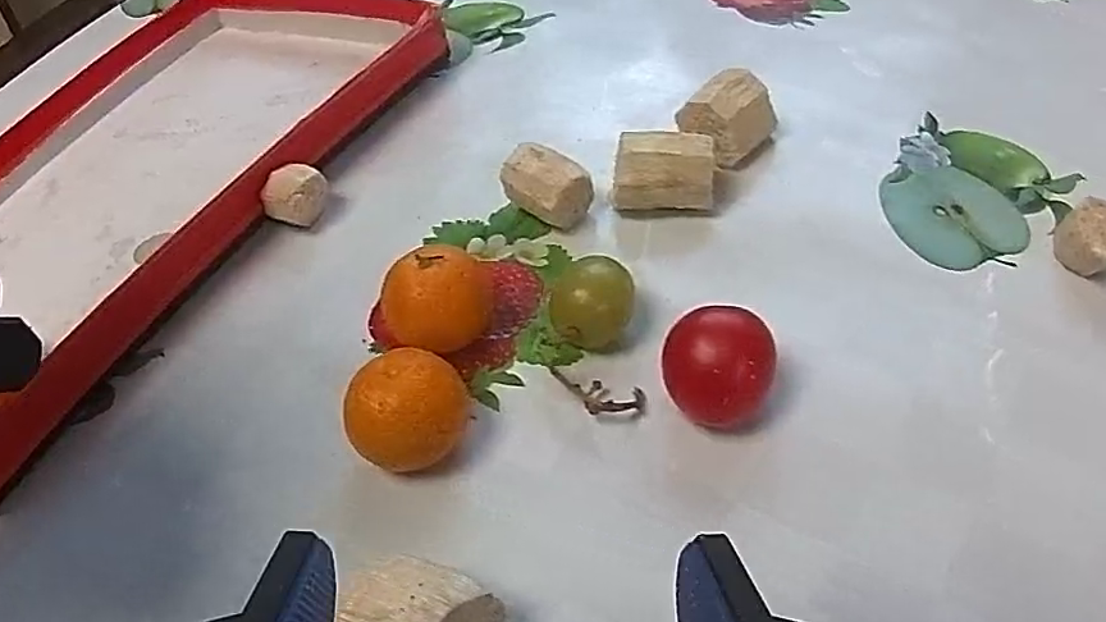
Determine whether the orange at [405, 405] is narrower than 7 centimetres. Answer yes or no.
yes
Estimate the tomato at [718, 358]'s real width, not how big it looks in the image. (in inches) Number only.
1.2
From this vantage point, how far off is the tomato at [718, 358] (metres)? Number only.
0.202
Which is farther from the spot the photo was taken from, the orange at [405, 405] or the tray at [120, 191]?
tray
